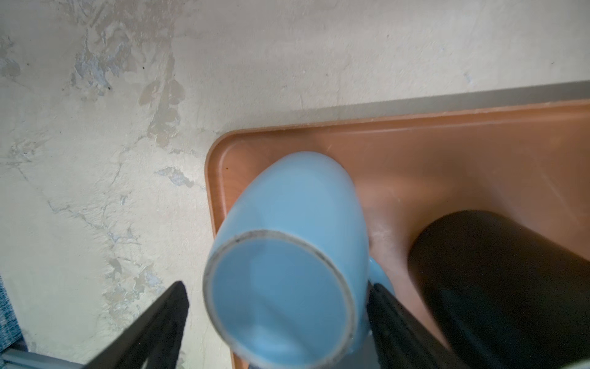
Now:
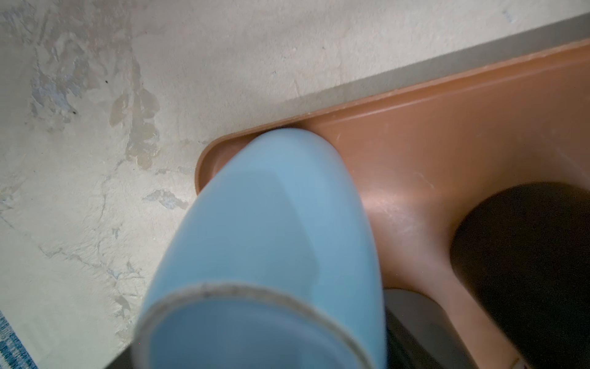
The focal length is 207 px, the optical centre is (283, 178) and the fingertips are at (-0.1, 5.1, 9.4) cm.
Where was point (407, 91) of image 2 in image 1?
[387, 120]
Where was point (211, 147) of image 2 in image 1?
[223, 138]
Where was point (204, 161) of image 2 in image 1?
[215, 149]
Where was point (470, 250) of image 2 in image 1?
[422, 256]
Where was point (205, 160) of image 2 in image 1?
[216, 147]
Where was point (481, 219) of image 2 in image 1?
[435, 232]
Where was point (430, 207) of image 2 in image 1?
[396, 218]
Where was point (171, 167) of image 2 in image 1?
[185, 149]
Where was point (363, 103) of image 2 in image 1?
[352, 123]
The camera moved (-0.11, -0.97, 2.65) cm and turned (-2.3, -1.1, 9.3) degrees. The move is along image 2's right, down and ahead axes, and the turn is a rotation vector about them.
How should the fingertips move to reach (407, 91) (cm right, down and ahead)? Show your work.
In image 1: (387, 120)
Lens distortion: small
With the camera's turn undone = (387, 120) rotated by (2.3, 1.1, -9.3) degrees = (382, 94)
Disparity in x = 382 - 407 = -25 px
Pixels from centre = 382 - 283 = 99 px
Depth = (focal length * move right - pixels from centre * move ahead) / disparity = (207 * (-0.11) - 99 * 2.65) / (-25) = (-22.77 - 262.35) / (-25) = -285.12 / (-25) = 11.4 cm
Right of the camera ~ 6.9 cm
Down from the camera ~ -4.5 cm
From the fingertips = (right, down, depth) - fingertips = (6.9, -4.5, 11.4) - (-0.1, 5.1, 9.4) = (7.0, -9.6, 2.0) cm
If I closed now, would that point be between the fingertips? no
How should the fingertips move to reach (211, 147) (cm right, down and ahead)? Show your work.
In image 1: (223, 138)
Lens distortion: small
With the camera's turn undone = (223, 138) rotated by (2.3, 1.1, -9.3) degrees = (220, 140)
Disparity in x = 220 - 211 = 9 px, too small to triangulate
Estimated depth ~ 13.5 cm
Right of the camera = (x - centre x) * depth / focal length = (211 - 283) * 13.5 / 207 = -4.7 cm
Down from the camera = (y - centre y) * depth / focal length = (147 - 178) * 13.5 / 207 = -2.0 cm
From the fingertips = (right, down, depth) - fingertips = (-4.7, -2.0, 13.5) - (-0.1, 5.1, 9.4) = (-4.6, -7.1, 4.1) cm
If I closed now, would that point be between the fingertips? no
